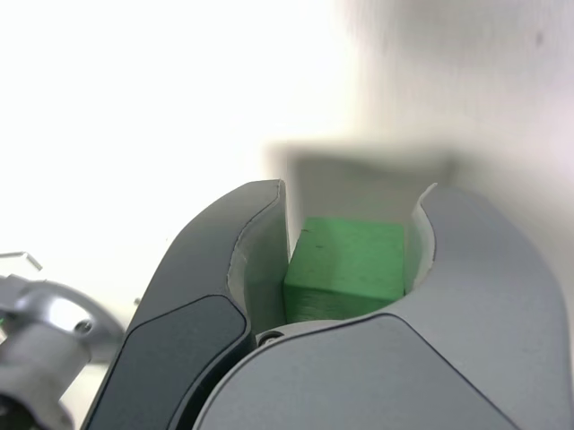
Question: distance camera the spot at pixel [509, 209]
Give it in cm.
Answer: Roughly 14.9 centimetres.

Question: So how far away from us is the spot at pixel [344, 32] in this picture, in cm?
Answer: That's 12.6 centimetres.

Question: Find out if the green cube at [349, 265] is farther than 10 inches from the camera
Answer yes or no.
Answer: No

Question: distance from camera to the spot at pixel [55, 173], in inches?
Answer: Approximately 8.4 inches.

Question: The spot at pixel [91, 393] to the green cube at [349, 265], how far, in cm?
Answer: I get 48.1 centimetres.

